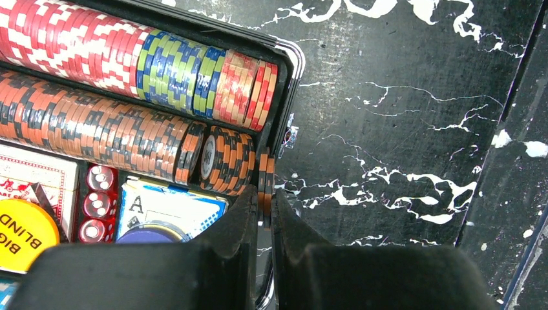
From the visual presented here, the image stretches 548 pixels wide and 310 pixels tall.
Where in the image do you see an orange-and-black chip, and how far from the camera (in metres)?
(269, 174), 0.135 metres

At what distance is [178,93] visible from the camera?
0.144 meters

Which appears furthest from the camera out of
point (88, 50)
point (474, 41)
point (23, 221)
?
point (474, 41)

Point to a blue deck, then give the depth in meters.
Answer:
[171,203], 0.178 meters

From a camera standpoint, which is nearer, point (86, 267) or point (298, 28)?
point (86, 267)

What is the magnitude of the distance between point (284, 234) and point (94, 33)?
0.133 metres

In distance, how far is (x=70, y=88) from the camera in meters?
0.156

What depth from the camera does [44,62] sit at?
5.48 inches

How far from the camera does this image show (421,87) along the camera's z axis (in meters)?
0.195

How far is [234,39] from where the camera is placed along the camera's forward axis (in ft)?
0.509

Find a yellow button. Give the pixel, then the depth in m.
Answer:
(22, 232), 0.170 m

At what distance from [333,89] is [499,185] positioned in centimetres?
16.0

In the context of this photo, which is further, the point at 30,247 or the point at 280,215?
the point at 30,247

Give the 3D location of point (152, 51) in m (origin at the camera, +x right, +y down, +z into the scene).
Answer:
(-0.058, -0.053, 0.138)

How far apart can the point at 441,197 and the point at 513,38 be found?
0.122m

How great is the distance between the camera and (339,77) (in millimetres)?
191

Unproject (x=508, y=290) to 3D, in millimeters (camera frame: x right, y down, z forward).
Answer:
(216, 120, 250)

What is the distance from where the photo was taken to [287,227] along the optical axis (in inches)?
3.45

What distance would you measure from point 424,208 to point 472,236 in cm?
5.5

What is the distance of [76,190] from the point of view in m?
0.180
